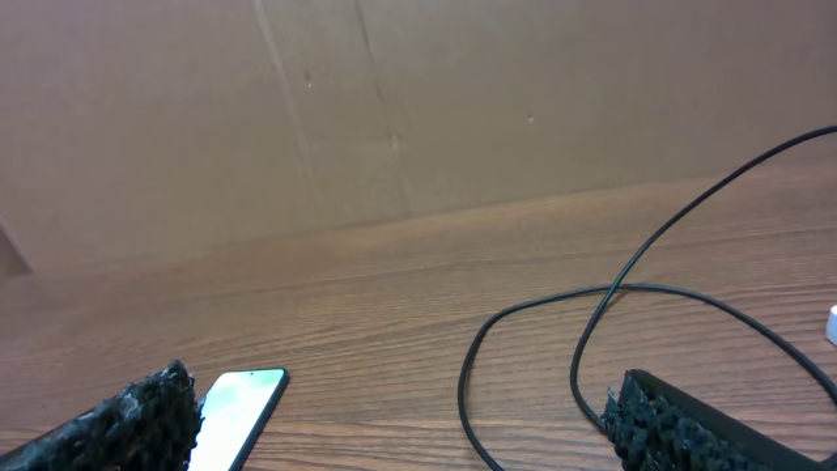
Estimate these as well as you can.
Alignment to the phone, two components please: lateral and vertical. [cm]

Left by 15.0 cm, down by 21.3 cm

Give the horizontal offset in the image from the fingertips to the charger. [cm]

Right by 9.0 cm

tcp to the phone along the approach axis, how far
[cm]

20.0 cm

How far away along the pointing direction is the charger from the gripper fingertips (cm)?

26.3 cm

